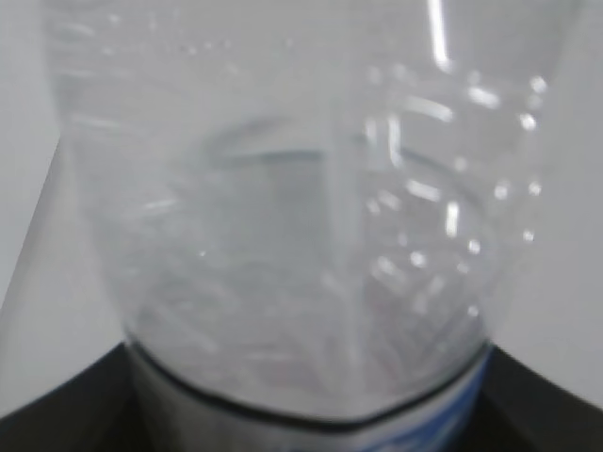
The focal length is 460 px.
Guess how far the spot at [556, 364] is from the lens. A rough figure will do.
28 cm.
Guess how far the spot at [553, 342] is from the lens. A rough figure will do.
29 cm.
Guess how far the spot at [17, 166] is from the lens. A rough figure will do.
47 cm.
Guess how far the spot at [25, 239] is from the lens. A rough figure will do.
46 cm.
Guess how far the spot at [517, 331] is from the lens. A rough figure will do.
30 cm.
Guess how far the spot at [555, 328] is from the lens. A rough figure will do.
30 cm.
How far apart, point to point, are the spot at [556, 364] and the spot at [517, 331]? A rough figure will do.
3 cm.
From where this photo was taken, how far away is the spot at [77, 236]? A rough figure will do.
46 cm.
